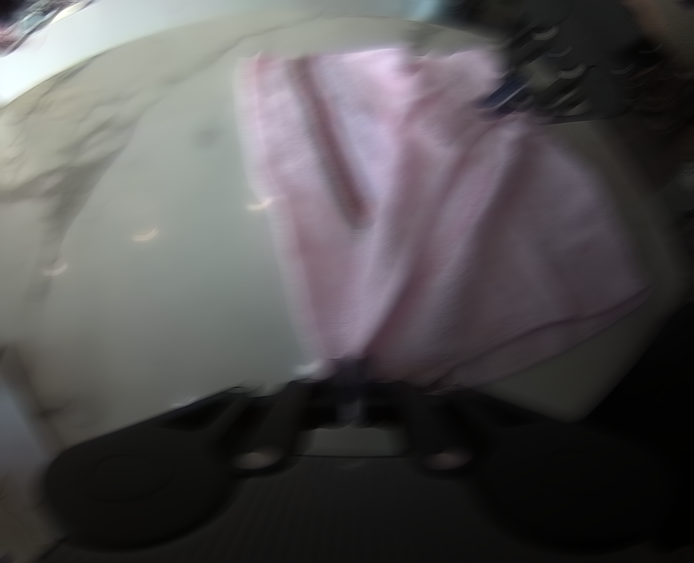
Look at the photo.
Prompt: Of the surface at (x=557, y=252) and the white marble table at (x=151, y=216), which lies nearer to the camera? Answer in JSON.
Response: {"estimate": "white marble table at (x=151, y=216)"}

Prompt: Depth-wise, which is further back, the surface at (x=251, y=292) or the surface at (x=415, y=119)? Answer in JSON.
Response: {"estimate": "surface at (x=415, y=119)"}

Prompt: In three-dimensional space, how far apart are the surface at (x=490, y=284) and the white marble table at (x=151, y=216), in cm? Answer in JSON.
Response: {"estimate_cm": 20.2}

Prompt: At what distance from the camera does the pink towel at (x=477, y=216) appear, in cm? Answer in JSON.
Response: {"estimate_cm": 18.2}

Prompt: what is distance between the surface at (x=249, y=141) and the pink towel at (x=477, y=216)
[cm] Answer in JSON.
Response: {"estimate_cm": 15.6}

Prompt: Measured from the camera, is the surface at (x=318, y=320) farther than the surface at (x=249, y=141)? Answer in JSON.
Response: {"estimate": false}

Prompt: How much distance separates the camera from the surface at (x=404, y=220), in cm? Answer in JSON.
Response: {"estimate_cm": 17.3}

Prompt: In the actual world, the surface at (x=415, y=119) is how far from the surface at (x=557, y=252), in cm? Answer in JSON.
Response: {"estimate_cm": 14.0}

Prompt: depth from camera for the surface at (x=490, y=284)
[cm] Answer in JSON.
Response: {"estimate_cm": 17.5}

